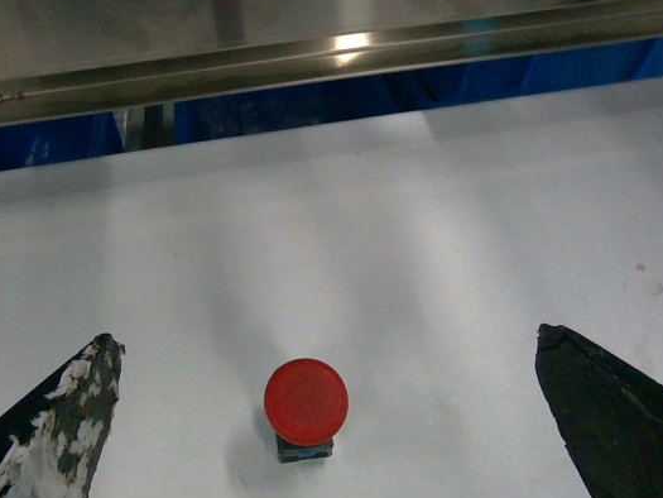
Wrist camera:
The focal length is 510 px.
Prompt: How wide should I open the fingers to get around the red button, in cm? No need to be exact. Digits only.
Response: 4

Prompt: i need the depth for the red button
[cm] No need to be exact. Digits only.
Response: 23

